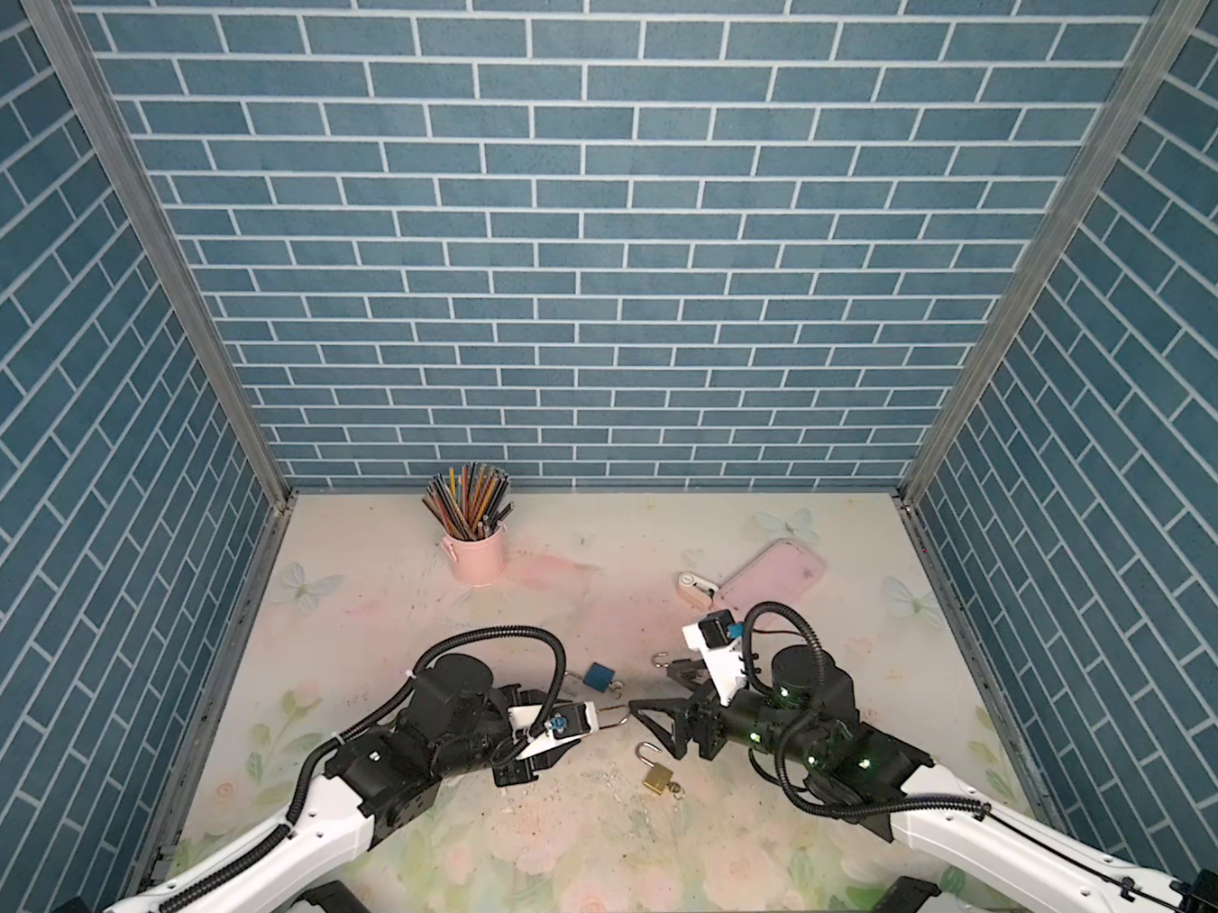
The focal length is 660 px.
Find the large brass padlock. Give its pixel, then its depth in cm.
(657, 776), 88.6 cm
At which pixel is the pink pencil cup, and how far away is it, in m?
(480, 563), 1.056 m
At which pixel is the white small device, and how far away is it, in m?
(687, 579), 1.078 m
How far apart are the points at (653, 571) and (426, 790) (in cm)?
61.6
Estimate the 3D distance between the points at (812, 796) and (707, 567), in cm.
56.0
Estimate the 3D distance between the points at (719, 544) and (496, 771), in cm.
61.2
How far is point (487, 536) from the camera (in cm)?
100.5
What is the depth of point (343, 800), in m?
0.543
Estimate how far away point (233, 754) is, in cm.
91.8
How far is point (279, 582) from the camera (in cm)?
110.6
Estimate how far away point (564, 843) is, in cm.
84.3
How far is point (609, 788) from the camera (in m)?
0.888
